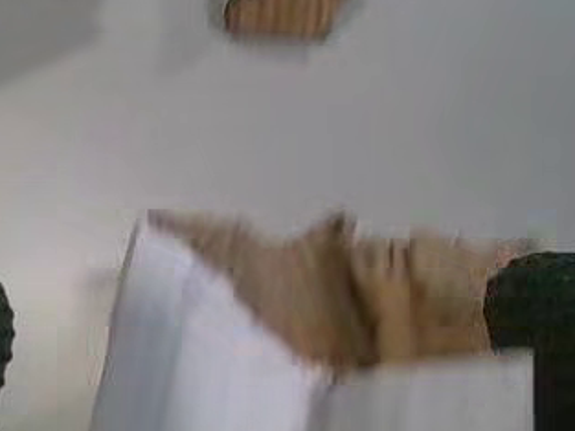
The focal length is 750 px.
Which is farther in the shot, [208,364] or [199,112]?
[199,112]

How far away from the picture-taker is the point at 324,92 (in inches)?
7.16

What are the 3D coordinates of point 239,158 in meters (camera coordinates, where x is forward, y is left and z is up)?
(0.167, 0.011, 0.012)

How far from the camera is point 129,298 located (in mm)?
86

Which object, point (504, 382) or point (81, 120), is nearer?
point (504, 382)

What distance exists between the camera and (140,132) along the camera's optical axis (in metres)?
0.171

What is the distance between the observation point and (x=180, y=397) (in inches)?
3.15

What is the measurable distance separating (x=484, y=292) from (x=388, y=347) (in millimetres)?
23

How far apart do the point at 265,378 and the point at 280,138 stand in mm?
92

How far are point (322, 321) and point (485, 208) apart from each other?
0.240ft

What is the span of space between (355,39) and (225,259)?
0.111 meters

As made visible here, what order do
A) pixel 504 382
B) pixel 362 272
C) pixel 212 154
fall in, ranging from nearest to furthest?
pixel 504 382 < pixel 362 272 < pixel 212 154

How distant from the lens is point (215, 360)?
0.085m

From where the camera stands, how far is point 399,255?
0.373 feet

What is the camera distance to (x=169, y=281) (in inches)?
3.47

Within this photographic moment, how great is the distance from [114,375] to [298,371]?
2.2 cm

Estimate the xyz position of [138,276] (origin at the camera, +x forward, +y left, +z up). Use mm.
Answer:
(88, 18, -7)

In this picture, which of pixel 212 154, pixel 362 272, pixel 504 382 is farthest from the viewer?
pixel 212 154

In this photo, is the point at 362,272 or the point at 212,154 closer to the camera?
the point at 362,272

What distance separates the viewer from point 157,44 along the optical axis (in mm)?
190

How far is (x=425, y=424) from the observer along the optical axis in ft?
0.250

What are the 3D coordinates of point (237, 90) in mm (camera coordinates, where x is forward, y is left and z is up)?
(181, 12, 30)

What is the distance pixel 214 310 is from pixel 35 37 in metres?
0.129
